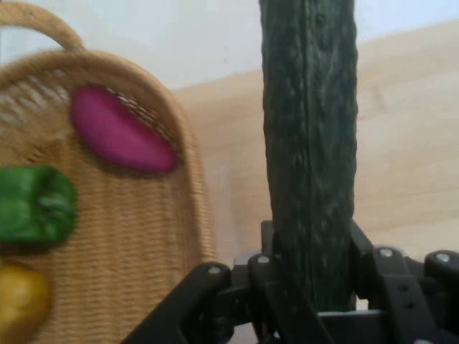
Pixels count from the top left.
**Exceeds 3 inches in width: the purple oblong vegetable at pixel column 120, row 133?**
No.

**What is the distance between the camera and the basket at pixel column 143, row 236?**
14.8 inches.

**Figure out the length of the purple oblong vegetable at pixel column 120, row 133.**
4.2 inches.

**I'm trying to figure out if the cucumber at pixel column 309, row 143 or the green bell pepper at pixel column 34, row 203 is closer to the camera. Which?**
The cucumber.

